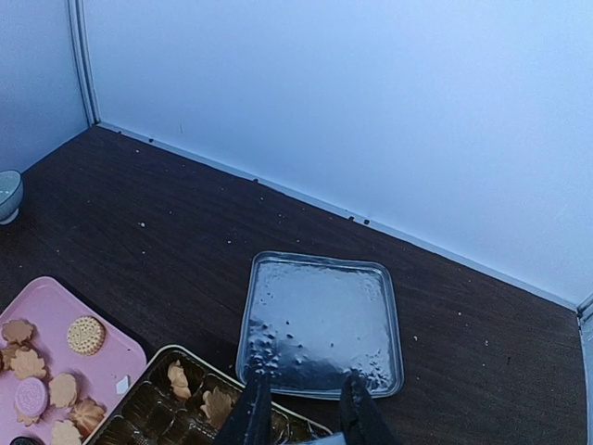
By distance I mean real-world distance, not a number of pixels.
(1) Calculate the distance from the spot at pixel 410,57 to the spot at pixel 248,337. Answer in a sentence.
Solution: Measured point to point, the spot at pixel 410,57 and the spot at pixel 248,337 are 38.9 cm apart.
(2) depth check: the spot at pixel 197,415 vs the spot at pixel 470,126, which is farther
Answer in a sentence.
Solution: Of the spot at pixel 197,415 and the spot at pixel 470,126, the more remote from the camera is the spot at pixel 470,126.
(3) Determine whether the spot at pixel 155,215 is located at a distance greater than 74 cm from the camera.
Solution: nope
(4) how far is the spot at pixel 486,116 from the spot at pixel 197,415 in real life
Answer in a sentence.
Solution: distance from the spot at pixel 197,415 to the spot at pixel 486,116 is roughly 46.8 cm
